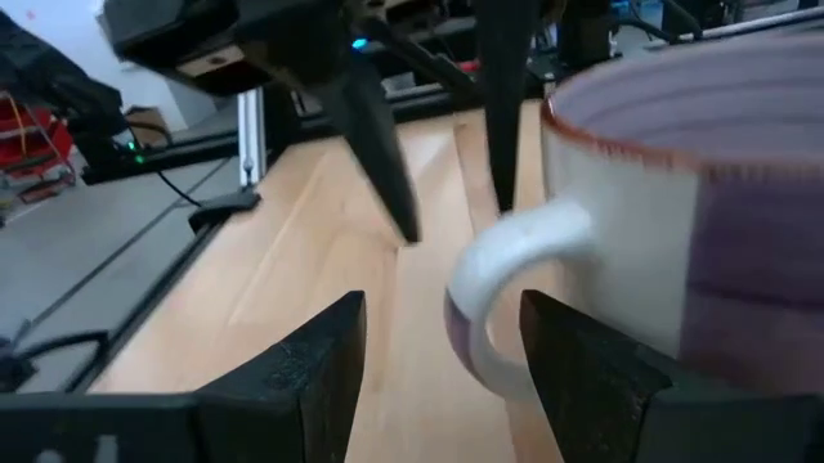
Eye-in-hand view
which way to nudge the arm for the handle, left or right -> right
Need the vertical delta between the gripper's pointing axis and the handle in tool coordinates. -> 2.5 cm up
